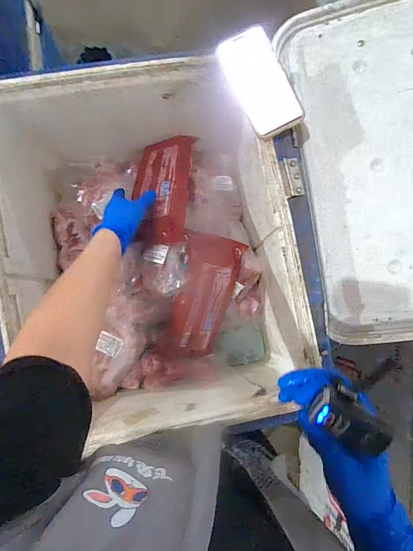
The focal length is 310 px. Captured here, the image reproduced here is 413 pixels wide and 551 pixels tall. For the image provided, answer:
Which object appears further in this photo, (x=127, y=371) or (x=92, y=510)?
(x=127, y=371)

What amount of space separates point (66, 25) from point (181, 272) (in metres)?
1.607

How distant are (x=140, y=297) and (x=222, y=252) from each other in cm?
20.0

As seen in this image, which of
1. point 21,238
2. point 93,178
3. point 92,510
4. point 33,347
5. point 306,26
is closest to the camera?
point 92,510

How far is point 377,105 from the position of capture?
23.49 inches

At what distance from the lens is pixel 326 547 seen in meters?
0.251

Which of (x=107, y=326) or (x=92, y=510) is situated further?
(x=107, y=326)

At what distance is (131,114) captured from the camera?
0.849 meters

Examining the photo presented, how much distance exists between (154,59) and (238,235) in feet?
1.119

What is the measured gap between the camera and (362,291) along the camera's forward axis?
57.0cm

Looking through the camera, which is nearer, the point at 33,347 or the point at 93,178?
the point at 33,347

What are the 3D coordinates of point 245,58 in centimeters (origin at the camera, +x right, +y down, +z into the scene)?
(6.3, -34.7, 53.3)

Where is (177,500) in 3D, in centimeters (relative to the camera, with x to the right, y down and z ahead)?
(-2.2, 17.0, 22.6)

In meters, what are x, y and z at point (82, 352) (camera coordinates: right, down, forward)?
(-0.151, 0.095, 0.381)

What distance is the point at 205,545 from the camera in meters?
0.186

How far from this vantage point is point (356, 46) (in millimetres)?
610

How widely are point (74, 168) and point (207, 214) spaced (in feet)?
1.053

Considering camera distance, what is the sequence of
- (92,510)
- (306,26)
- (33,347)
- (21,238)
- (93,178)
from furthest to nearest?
(93,178) → (306,26) → (21,238) → (33,347) → (92,510)

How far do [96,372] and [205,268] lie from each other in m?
0.312

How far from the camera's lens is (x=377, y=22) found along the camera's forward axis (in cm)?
60.3

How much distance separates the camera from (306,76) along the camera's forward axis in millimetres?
619

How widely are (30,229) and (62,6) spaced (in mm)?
1472

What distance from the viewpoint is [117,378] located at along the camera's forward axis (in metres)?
0.668
